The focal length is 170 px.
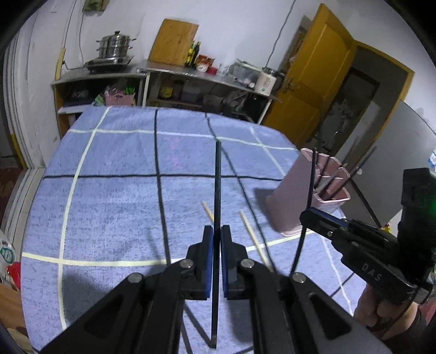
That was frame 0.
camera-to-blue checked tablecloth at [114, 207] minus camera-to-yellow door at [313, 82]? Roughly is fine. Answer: approx. -101 centimeters
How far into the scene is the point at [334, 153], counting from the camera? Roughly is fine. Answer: approx. 255 centimeters
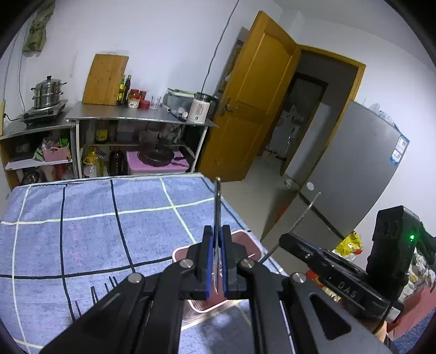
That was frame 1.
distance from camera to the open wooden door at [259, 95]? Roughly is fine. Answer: approx. 147 centimeters
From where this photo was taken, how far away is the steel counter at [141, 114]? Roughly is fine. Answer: approx. 105 centimeters
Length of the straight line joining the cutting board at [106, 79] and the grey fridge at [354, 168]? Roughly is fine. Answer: approx. 187 centimeters
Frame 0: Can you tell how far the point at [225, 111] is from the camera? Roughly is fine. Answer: approx. 143 centimeters
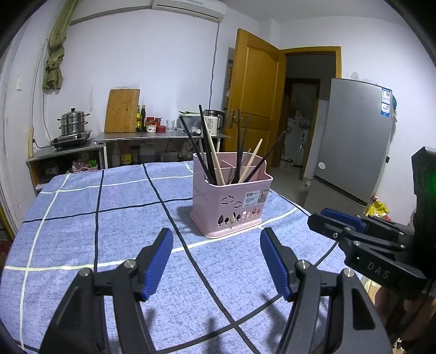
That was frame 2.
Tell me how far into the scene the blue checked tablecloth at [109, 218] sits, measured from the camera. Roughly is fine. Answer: approx. 31 centimeters
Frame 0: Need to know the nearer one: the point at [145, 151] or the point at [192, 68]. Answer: the point at [145, 151]
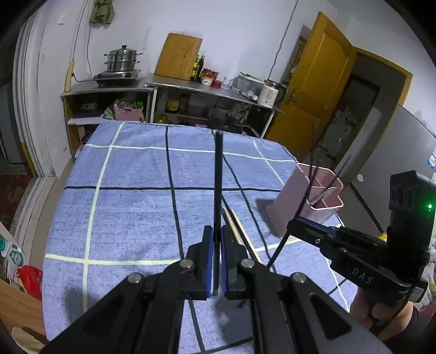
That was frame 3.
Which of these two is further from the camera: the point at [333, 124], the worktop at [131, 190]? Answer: the point at [333, 124]
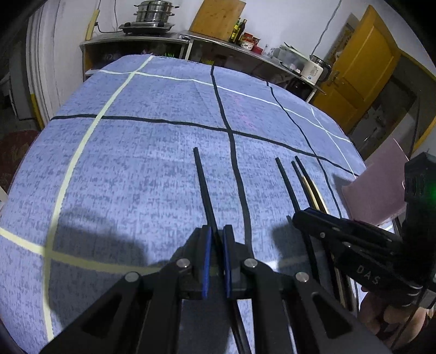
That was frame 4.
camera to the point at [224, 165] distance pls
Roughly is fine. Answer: approx. 17 centimeters
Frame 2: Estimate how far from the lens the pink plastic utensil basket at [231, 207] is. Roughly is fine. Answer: approx. 30 centimeters
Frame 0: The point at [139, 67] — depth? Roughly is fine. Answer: approx. 81 centimeters
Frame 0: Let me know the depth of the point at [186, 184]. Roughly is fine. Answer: approx. 30 centimeters
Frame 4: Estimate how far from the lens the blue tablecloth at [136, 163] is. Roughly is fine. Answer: approx. 14 centimeters
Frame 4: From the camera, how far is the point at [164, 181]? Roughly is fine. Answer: approx. 14 centimeters
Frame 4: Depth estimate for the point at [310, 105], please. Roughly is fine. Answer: approx. 44 centimeters
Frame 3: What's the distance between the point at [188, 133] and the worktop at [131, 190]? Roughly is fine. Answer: approx. 30 centimeters
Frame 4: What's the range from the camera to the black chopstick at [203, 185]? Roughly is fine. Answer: approx. 15 centimeters
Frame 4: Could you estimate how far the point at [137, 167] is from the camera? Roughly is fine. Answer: approx. 13 centimeters
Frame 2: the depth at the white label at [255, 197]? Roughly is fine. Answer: approx. 33 centimeters
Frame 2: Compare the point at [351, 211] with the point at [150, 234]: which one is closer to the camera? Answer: the point at [150, 234]
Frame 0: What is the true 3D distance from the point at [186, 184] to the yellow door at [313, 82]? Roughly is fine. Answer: approx. 175 centimeters
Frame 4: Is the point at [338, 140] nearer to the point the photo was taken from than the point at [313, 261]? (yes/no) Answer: no
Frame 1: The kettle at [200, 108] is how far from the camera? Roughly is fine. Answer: approx. 116 centimeters
